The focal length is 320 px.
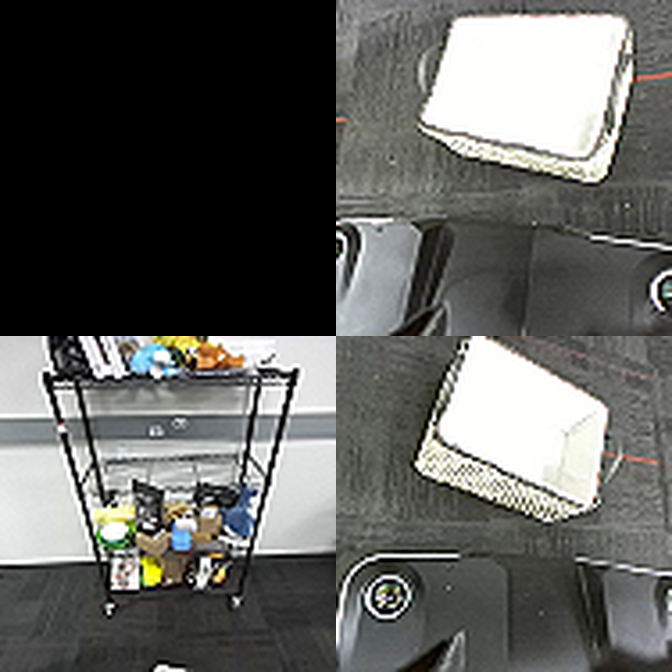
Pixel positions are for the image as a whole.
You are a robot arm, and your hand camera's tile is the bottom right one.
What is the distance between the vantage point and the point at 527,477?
0.663m

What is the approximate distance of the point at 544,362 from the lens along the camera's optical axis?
38.47 inches

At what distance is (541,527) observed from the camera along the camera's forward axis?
2.811 feet

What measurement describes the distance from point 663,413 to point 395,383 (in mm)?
932

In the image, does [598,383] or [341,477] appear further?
[598,383]

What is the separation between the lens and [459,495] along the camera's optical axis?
77.4 centimetres

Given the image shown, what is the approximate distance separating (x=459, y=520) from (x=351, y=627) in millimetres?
399

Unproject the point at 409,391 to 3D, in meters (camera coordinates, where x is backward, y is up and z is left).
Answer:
(-0.770, 0.268, 0.226)

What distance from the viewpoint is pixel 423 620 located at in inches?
16.76

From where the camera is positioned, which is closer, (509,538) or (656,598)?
(656,598)

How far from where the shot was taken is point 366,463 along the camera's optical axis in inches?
27.35

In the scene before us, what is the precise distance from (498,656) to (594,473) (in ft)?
1.518

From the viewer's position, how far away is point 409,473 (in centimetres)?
73.1

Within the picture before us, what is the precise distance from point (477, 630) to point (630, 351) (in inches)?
44.33

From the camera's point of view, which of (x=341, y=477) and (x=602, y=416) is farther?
(x=602, y=416)

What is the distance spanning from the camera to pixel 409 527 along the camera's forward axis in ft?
2.322

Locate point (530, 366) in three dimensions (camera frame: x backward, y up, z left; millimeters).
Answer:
(-720, 306, -60)
